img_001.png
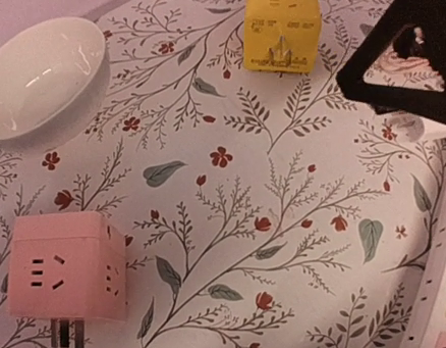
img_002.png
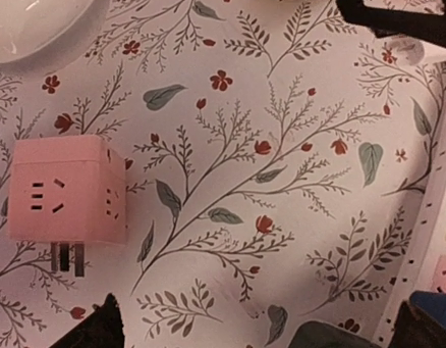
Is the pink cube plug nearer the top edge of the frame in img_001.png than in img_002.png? No
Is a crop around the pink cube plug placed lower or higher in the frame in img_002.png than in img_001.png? Higher
